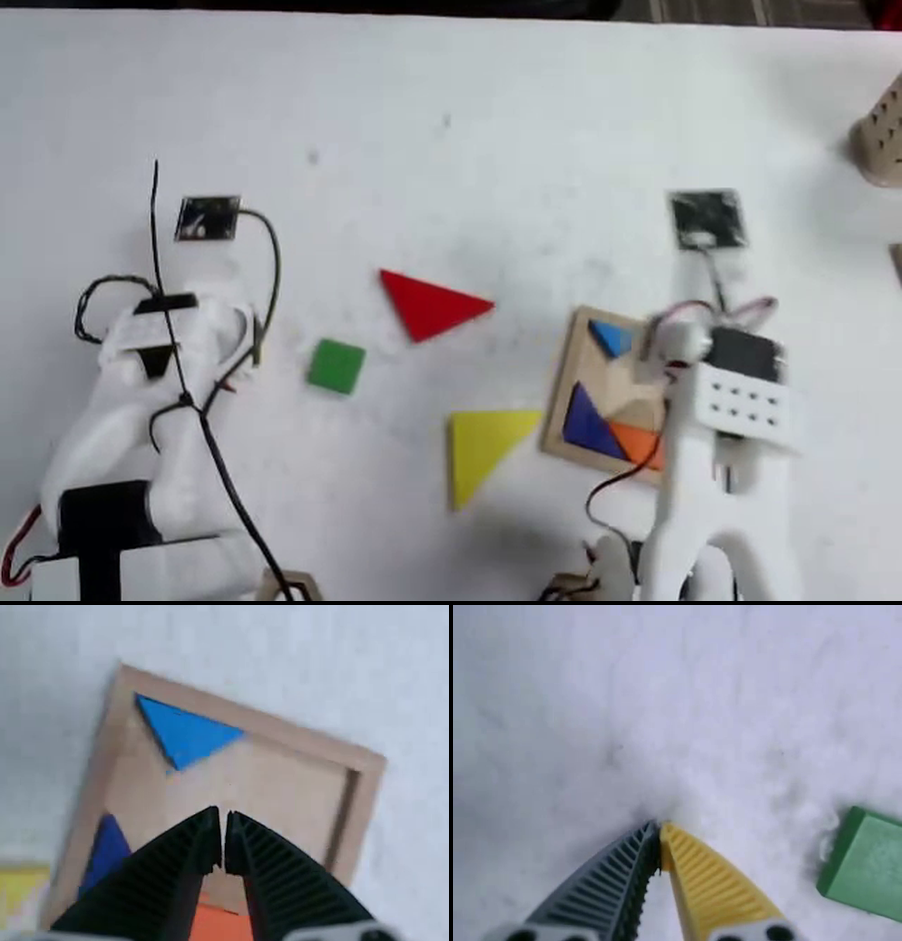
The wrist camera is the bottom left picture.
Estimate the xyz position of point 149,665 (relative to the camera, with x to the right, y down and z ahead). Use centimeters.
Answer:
(-3.3, -4.7, 17.9)

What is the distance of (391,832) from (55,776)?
0.499 feet

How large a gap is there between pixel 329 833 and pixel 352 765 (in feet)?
0.108

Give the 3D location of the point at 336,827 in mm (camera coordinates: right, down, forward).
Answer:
(52, 25, 186)

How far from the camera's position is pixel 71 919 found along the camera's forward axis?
0.085m

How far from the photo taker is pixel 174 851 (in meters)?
0.107

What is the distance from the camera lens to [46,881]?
0.177 meters

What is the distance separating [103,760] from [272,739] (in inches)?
2.90

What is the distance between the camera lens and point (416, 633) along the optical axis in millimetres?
180

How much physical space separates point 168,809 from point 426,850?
12.1 centimetres

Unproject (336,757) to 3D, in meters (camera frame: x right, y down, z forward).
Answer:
(0.050, -0.007, 0.180)

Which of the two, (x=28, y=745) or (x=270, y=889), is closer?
(x=270, y=889)

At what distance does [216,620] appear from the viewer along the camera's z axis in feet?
0.582

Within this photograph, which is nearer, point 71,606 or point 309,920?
point 309,920

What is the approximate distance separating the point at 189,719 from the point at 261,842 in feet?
0.268

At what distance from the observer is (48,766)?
0.181m

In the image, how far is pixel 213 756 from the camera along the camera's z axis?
0.595 feet

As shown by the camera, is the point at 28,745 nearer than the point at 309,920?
No

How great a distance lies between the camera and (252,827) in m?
0.118

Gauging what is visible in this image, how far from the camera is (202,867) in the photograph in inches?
4.41

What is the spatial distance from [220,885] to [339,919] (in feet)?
0.349
